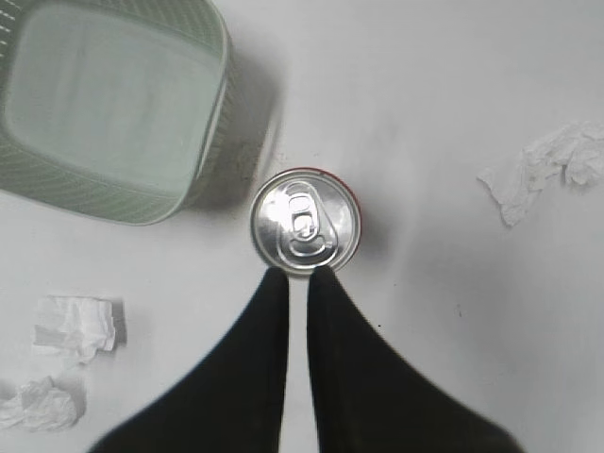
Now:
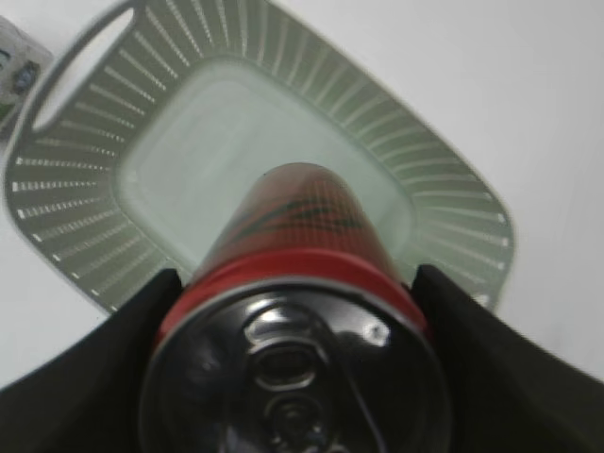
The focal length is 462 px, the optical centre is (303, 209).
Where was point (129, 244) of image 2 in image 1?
[15, 158]
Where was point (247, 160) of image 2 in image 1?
[87, 65]
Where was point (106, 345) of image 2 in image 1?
on the gripper
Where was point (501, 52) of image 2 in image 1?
out of view
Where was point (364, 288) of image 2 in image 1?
moved
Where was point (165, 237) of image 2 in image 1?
[50, 149]
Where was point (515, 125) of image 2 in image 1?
out of view
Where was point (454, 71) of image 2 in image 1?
out of view
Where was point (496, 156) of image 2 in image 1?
out of view
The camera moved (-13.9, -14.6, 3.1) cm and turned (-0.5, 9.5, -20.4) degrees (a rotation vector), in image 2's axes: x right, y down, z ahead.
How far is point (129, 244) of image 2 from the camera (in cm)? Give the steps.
Match in image 1: (15, 158)
Lens distortion: small
Corrected for the turn = (15, 158) rotated by (0.5, -9.5, 20.4) degrees = (-60, 23)
Shift in y = 23 - 244 = -221 px
Pixels from centre = 23 - 209 = -186 px
Depth = (focal length * move down - pixels from centre * move ahead) / shift = (462 * (-14.6) - (-186) * 3.1) / (-221) = (-6745.2 - (-576.6)) / (-221) = -6168.6 / (-221) = 27.9 cm
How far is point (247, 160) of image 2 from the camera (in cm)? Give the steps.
Match in image 1: (87, 65)
Lens distortion: small
Corrected for the turn = (87, 65) rotated by (0.5, -9.5, 20.4) degrees = (59, -39)
Shift in y = -39 - 160 = -199 px
Pixels from centre = -39 - 209 = -248 px
Depth = (focal length * move down - pixels from centre * move ahead) / shift = (462 * (-14.6) - (-248) * 3.1) / (-199) = (-6745.2 - (-768.8)) / (-199) = -5976.4 / (-199) = 30.0 cm
